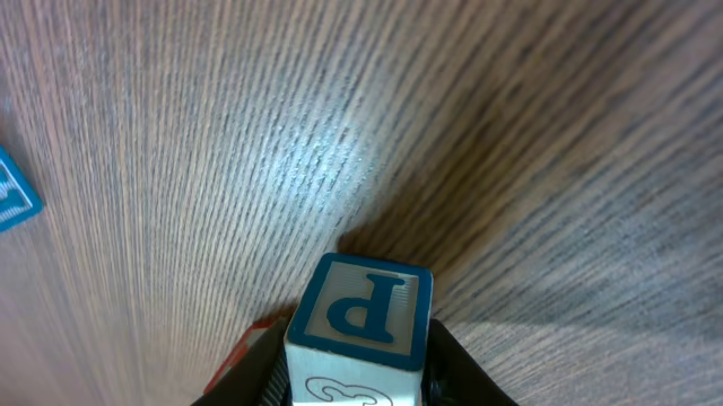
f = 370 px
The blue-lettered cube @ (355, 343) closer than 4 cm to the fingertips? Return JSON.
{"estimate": true}
